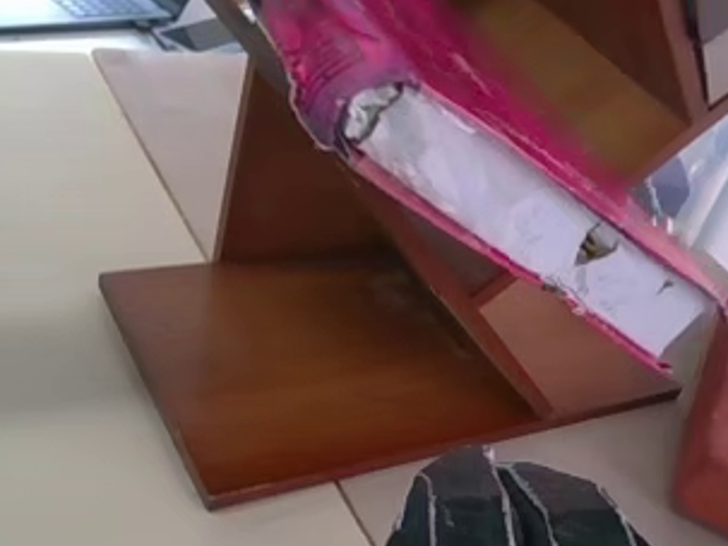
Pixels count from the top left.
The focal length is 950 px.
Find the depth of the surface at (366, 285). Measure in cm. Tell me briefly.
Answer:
Approximately 54.8 centimeters.
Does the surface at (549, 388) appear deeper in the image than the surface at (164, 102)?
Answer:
no
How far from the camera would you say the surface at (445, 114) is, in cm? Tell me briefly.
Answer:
26.9 centimeters from the camera.
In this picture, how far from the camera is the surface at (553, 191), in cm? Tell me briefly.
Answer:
Roughly 29.6 centimeters.
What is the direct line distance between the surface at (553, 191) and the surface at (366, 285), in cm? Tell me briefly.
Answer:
Looks like 26.0 centimeters.
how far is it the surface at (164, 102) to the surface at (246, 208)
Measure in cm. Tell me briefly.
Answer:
Approximately 20.5 centimeters.
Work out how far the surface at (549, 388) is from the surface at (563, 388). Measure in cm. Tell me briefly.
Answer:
It's about 1.0 centimeters.
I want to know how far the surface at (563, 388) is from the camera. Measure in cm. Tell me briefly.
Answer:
About 51.8 centimeters.
